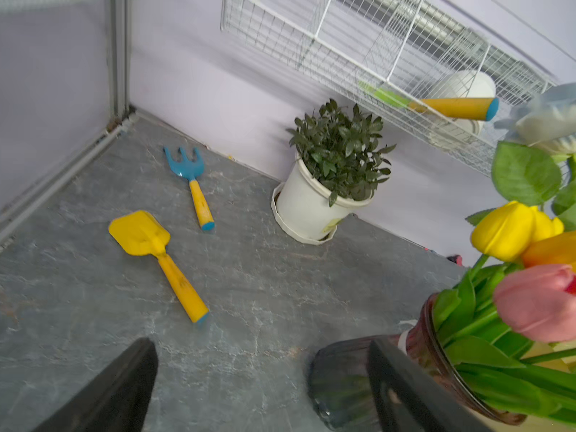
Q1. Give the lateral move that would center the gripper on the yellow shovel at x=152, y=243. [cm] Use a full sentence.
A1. For the fingers to line up with the yellow shovel, the hand should shift 15.5cm to the left.

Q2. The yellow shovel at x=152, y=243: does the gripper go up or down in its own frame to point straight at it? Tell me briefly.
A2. Shift down.

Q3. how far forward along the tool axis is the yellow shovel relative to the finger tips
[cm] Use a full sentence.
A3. For the fingertips to be even with the yellow shovel, the arm must advance 23.8cm.

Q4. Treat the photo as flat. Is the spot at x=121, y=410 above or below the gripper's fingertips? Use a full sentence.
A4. In the photo, the spot at x=121, y=410 is below the gripper's fingertips.

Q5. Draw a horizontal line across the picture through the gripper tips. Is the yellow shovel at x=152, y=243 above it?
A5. Yes.

